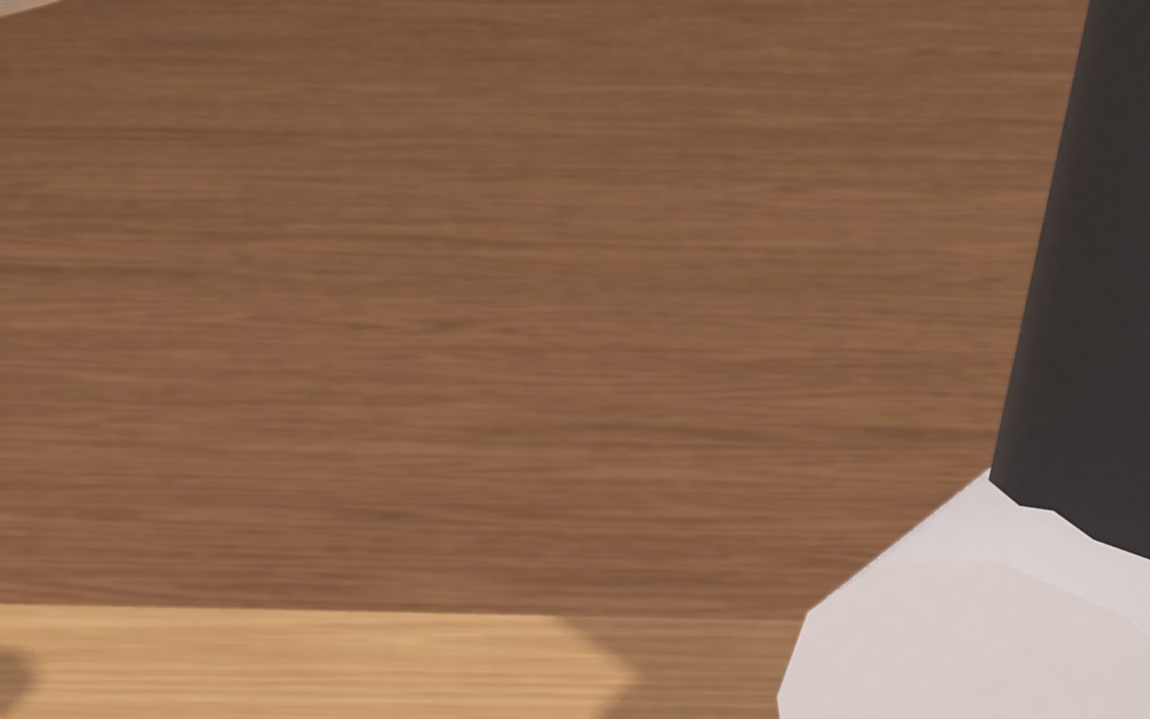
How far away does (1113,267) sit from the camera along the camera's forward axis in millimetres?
215

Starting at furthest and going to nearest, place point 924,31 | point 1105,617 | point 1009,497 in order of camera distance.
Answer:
1. point 924,31
2. point 1009,497
3. point 1105,617

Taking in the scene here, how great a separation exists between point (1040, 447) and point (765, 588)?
1.466 metres

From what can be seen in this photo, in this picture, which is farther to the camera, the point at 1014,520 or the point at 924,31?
the point at 924,31

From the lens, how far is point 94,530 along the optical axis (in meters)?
1.762

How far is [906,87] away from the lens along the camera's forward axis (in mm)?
2862

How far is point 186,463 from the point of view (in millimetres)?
1871

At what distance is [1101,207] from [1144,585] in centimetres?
4.6

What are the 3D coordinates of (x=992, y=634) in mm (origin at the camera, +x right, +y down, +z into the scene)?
(52, 35, 228)

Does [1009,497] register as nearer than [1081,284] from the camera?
No

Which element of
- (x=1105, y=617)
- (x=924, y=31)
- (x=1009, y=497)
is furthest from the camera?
(x=924, y=31)

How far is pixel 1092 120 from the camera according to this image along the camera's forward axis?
8.47 inches

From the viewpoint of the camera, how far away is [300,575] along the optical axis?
66.79 inches

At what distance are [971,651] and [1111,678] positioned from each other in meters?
0.019

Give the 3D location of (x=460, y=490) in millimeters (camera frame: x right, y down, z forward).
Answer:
(-115, 131, 1827)

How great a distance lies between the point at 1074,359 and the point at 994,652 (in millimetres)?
38

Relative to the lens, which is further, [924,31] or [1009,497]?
[924,31]

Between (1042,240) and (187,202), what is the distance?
90.96 inches

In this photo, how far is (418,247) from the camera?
2.334 metres

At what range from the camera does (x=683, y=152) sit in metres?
2.622

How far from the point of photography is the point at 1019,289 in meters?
2.230

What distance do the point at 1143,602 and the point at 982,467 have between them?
1689 millimetres

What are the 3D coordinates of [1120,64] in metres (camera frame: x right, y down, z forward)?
(0.062, -0.034, 0.207)
